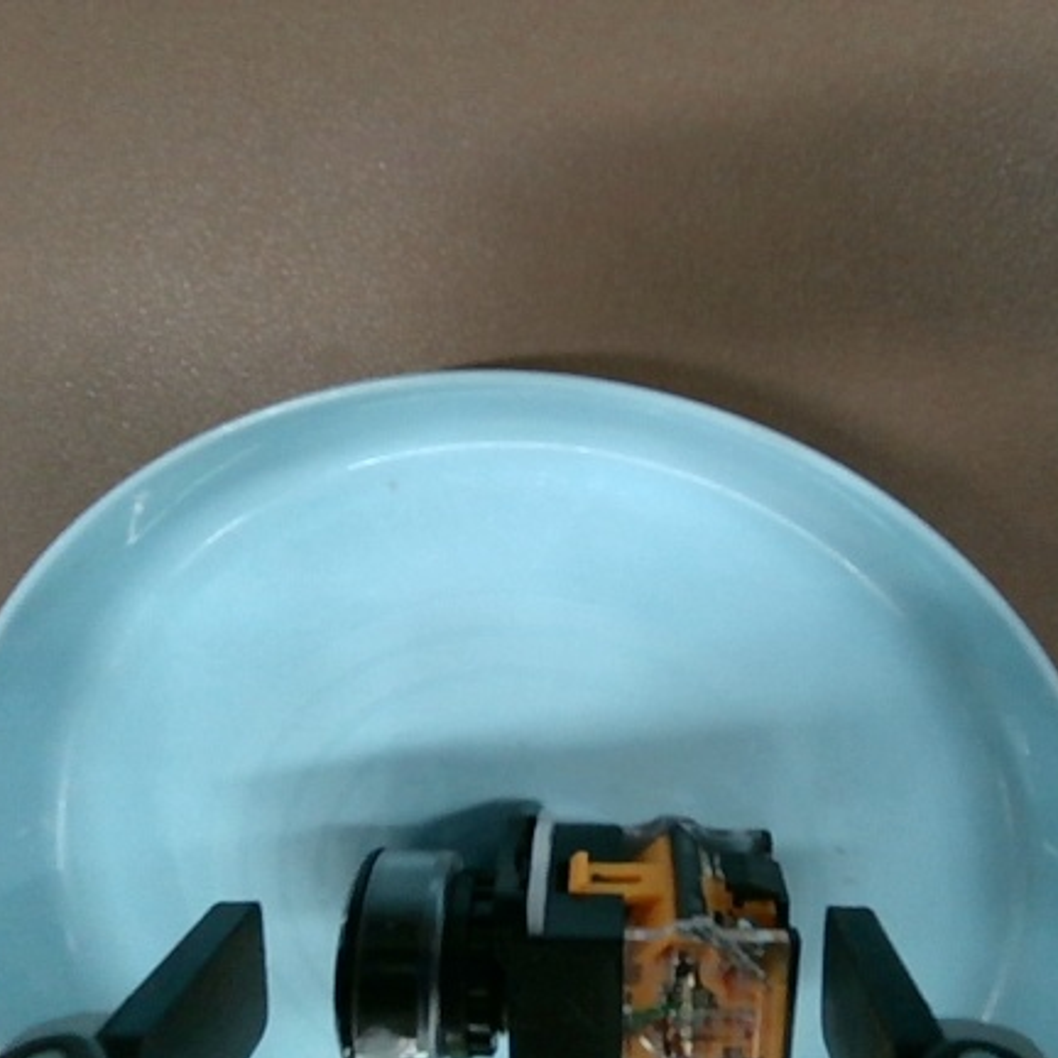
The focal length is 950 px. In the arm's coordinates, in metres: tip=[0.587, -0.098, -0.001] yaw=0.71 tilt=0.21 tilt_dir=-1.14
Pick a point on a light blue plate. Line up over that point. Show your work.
Light blue plate: pixel (547, 566)
Spot straight below the gripper: (543, 957)
Error right in the picture ~ 0.003 m
Error up in the picture ~ 0.071 m
Picture right, in the arm's axes = (cos(yaw), sin(yaw)) = (cos(0.71), sin(0.71)) = (0.758, 0.652)
Picture up, in the arm's axes = (-sin(yaw), cos(yaw)) = (-0.652, 0.758)
Move = error right * picture right + error up * picture up = 0.003 * (0.758, 0.652) + 0.071 * (-0.652, 0.758) = (-0.044, 0.056) m
Target = tip + move = (0.587, -0.098) + (-0.044, 0.056) = (0.543, -0.042) m
Length of the move = sqrt((-0.044)**2 + 0.056**2) = 0.071 m
Lined up to begin with (within 0.02 m)? 0.071 >= 0.02, so no
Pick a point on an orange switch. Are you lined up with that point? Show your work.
Orange switch: pixel (620, 980)
Spot straight below the gripper: (543, 957)
Error right in the picture ~ 0.015 m
Error up in the picture ~ 0.017 m, after correcting for the viewing angle (in raw pixels, the point is below the landing spot)
Picture right, in the arm's axes = (cos(yaw), sin(yaw)) = (cos(0.71), sin(0.71)) = (0.758, 0.652)
Picture up, in the arm's axes = (-sin(yaw), cos(yaw)) = (-0.652, 0.758)
Move = error right * picture right + error up * picture up = 0.015 * (0.758, 0.652) + 0.017 * (-0.652, 0.758) = (0.000, 0.023) m
Target = tip + move = (0.587, -0.098) + (0.000, 0.023) = (0.587, -0.075) m
Length of the move = sqrt(0.000**2 + 0.023**2) = 0.023 m
Lined up (within 0.02 m)? 0.023 >= 0.02, so no
